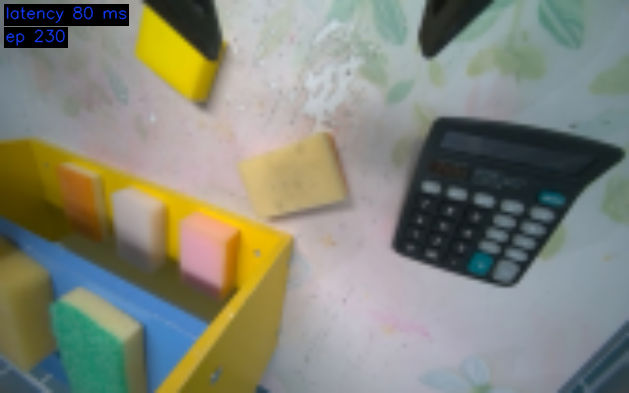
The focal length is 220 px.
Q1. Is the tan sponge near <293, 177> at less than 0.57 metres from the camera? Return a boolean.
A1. true

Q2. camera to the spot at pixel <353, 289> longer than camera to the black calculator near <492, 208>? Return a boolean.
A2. true

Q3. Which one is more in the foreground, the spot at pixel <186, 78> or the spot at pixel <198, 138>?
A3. the spot at pixel <186, 78>

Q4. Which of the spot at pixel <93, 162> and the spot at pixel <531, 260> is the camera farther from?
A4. the spot at pixel <93, 162>

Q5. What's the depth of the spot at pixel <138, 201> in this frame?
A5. 0.308 metres

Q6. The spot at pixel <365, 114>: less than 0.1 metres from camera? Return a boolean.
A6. false

